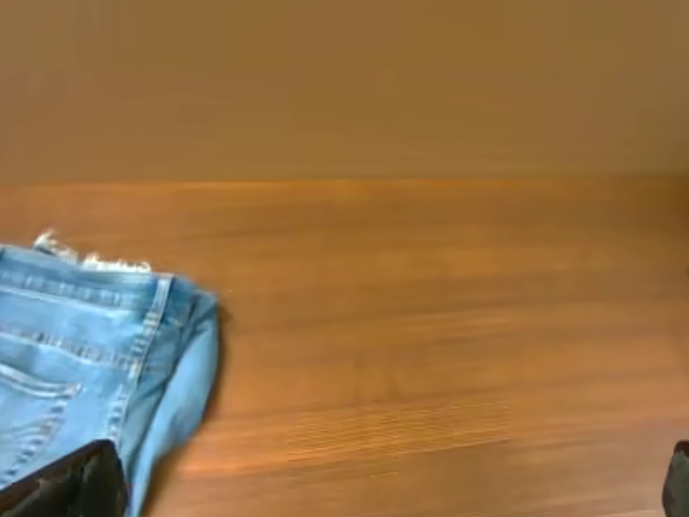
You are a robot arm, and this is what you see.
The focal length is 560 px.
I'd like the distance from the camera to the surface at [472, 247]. 67.4 centimetres or so.
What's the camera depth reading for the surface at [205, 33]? It's about 57.0 centimetres away.
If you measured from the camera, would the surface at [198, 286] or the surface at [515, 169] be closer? The surface at [198, 286], by the look of it.
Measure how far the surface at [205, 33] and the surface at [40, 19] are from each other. It comes to 14.5 centimetres.
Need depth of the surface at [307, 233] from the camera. Estimated at 67.0 centimetres.
